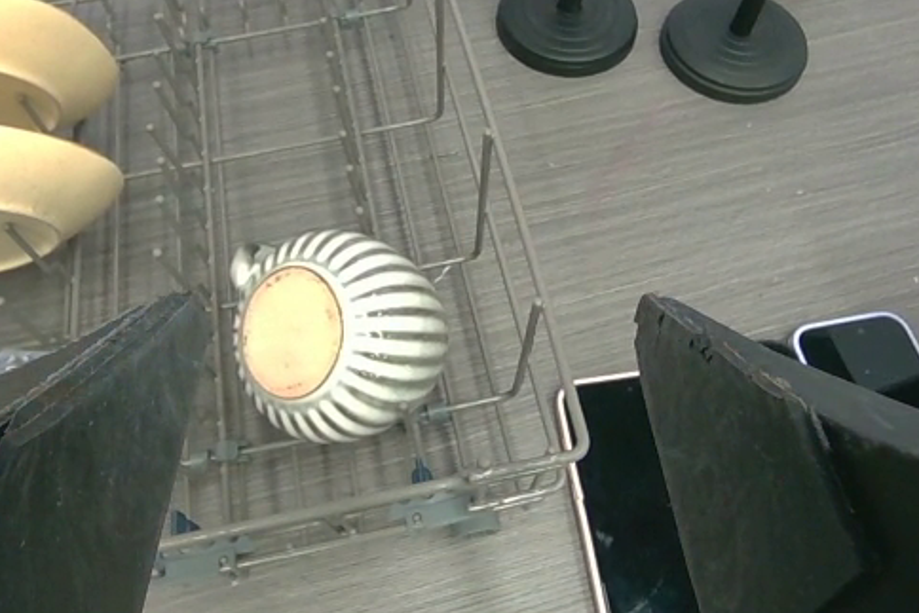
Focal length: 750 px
From the camera's perspective, if the gripper moves sideways to knock the phone @ [648, 610] aside, is the gripper side farthest from the phone @ [648, 610] its right or left? left
Panning which way, left or right, would bring the phone @ [648, 610] through the centre of the view before it exits? right
